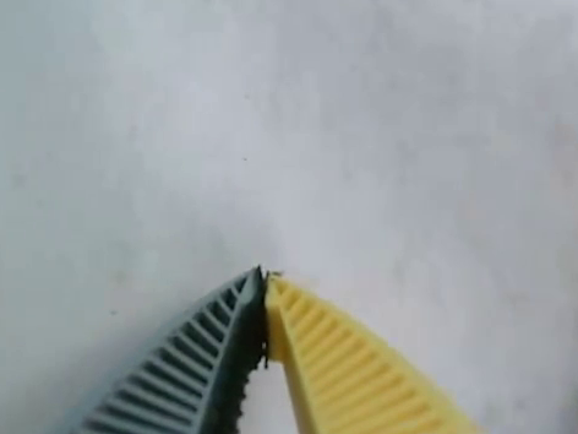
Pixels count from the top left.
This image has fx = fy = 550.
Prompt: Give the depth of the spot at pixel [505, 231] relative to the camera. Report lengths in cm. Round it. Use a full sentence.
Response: Judging by eye, the spot at pixel [505, 231] is 15 centimeters from the camera.

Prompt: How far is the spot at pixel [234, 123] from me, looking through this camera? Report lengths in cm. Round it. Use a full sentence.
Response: Seen from the camera, the spot at pixel [234, 123] lies at a depth of 15 centimeters.

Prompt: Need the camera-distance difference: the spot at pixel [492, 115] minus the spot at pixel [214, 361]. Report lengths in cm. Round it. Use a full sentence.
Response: The range offset of the spot at pixel [492, 115] beyond the spot at pixel [214, 361] is 5 centimeters.

